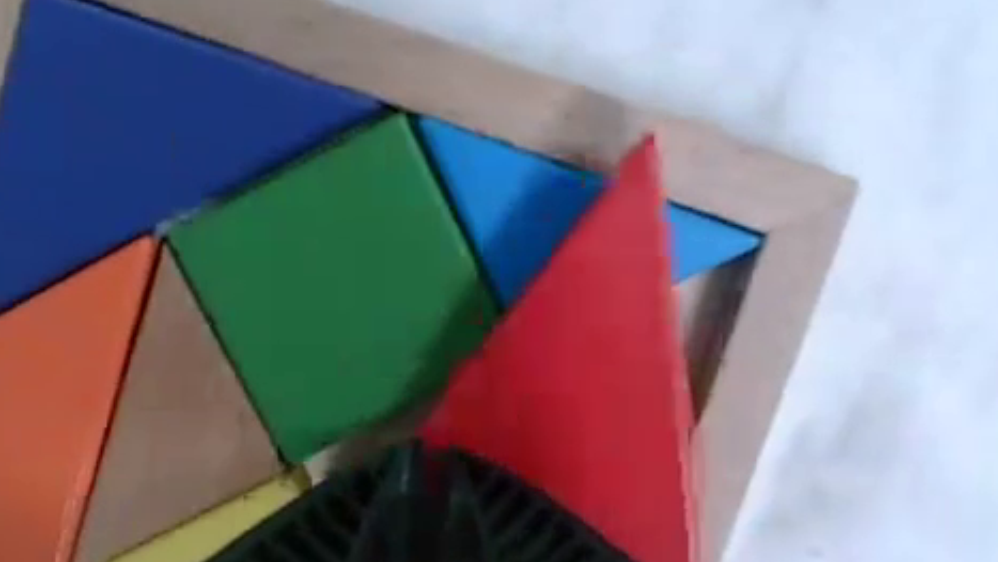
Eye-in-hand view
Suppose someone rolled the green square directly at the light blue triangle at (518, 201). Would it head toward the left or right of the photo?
Right
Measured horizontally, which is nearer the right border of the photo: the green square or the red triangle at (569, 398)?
The red triangle
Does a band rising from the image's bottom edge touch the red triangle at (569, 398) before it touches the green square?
Yes
